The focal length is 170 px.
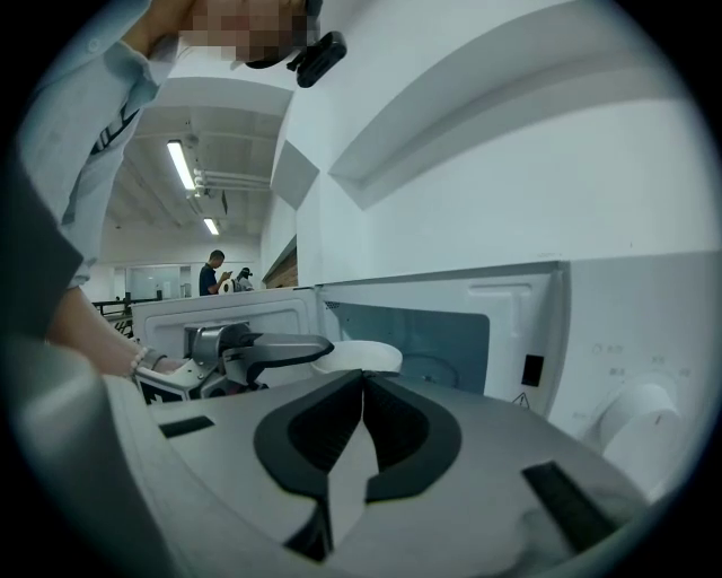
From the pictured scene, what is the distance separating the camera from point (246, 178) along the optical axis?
2038 millimetres

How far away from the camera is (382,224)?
0.579 meters

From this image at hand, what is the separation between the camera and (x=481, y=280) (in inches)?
3.92

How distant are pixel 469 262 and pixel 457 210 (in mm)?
130

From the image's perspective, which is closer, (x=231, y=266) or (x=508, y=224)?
(x=508, y=224)

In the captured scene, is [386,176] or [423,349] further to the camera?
[386,176]

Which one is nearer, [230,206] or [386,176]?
[386,176]

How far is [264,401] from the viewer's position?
6.0 centimetres

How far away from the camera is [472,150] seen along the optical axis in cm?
30.4

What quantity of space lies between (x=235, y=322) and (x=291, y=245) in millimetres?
1315

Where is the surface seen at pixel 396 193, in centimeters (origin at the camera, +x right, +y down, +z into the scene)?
(11.2, -30.4, 51.8)

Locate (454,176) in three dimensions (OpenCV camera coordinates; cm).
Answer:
(22.9, -27.4, 35.6)

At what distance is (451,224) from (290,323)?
0.422 m

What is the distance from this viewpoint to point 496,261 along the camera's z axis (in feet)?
0.987

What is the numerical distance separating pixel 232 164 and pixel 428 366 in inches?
129.20

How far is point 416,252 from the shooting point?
0.473 m

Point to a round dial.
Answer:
[632, 419]

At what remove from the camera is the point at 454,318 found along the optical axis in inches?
14.13

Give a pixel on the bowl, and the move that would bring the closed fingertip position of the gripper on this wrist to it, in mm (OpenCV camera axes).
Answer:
[361,356], offset (6, 27, 79)
